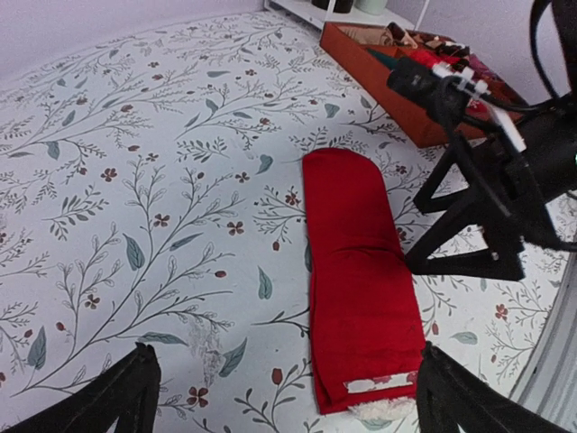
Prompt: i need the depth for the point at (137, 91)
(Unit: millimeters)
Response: 336mm

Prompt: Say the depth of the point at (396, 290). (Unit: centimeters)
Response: 22.5cm

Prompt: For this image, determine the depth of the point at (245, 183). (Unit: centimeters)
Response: 27.5cm

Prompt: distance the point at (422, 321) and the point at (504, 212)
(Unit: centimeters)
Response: 12.6cm

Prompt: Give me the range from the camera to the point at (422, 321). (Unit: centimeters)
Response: 22.2cm

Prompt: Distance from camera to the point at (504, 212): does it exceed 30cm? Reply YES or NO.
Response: NO

